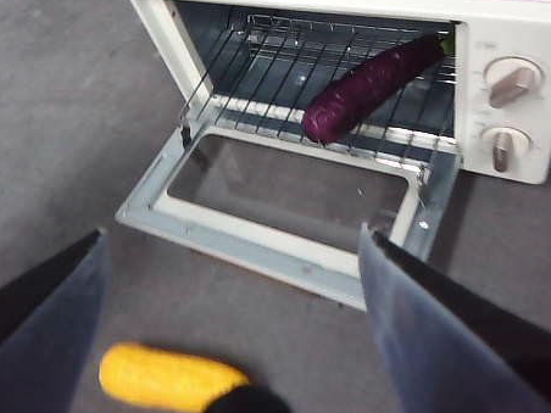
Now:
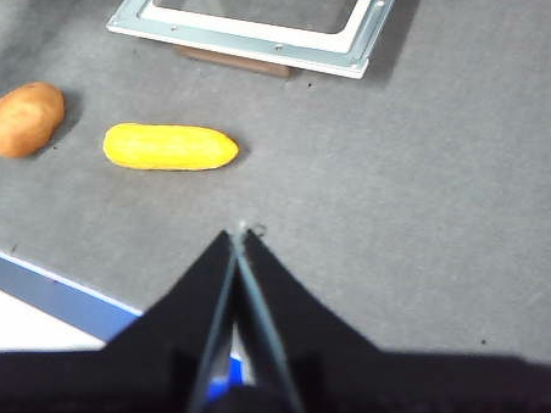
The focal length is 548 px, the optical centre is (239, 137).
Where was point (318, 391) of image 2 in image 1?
on the gripper
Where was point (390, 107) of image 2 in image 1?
hidden
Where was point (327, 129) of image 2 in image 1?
[363, 372]
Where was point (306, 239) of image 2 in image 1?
out of view
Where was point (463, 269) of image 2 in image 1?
out of view
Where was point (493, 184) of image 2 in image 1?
out of view
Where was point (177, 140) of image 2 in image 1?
[185, 381]
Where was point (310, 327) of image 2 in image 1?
on the gripper
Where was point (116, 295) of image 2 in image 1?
out of view
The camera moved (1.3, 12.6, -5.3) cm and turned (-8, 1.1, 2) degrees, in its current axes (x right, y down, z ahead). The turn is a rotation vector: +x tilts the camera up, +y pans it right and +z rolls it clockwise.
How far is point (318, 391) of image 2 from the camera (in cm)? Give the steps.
Same point in image 1: it moves with the camera, so can't triangulate
Depth by eye: about 6.1 cm
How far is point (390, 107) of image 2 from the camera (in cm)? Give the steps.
Same point in image 1: hidden, so can't triangulate
Depth by eye: about 50.0 cm
